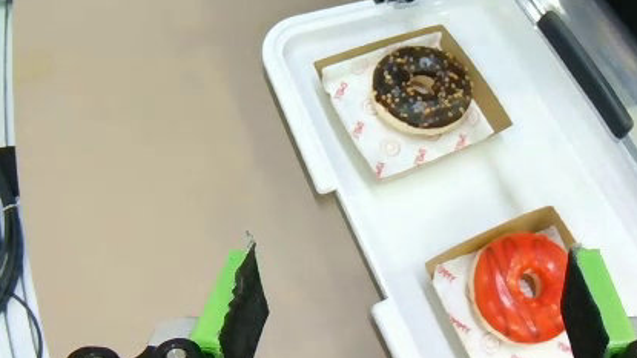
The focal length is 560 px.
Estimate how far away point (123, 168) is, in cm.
43.7
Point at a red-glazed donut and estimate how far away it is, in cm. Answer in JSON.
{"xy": [518, 260], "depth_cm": 42.3}
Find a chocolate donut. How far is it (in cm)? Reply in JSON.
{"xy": [422, 86], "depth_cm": 50.7}
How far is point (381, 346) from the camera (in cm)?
40.5
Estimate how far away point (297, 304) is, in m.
0.410
